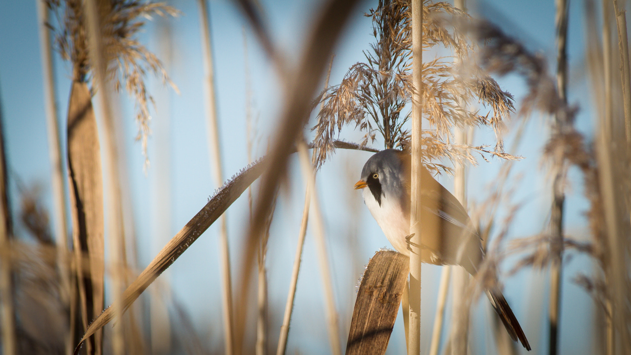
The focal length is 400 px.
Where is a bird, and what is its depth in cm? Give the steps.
Position in the image: (434, 223)
Endpoints: (368, 160), (529, 350)
Span in pixels = √((529 − 368)² + (350 − 160)²) = 249 px
Actual span ≈ 14.0 cm
Depth = focal length × actual span / span in pixels = 400 × 14.0 / 249 = 22.5 cm
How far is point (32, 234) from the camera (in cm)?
25.6
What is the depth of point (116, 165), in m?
0.139
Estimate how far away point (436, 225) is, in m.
0.236
